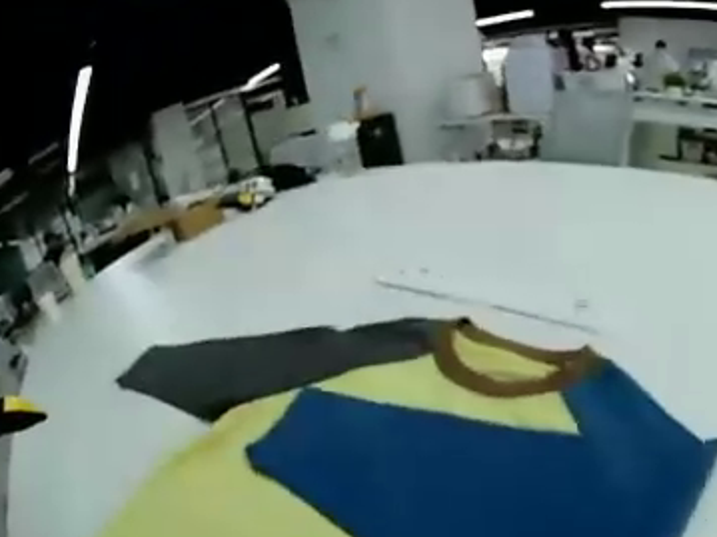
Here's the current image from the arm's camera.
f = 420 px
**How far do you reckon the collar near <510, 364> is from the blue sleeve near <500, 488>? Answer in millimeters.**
119 mm.

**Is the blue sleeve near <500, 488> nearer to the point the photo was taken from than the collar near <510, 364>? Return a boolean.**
True

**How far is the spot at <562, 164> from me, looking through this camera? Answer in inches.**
34.3 in.

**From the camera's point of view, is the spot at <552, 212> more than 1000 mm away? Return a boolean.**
False

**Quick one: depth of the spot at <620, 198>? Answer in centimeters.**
59.4 cm.

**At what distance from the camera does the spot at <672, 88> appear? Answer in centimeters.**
360.1 cm.

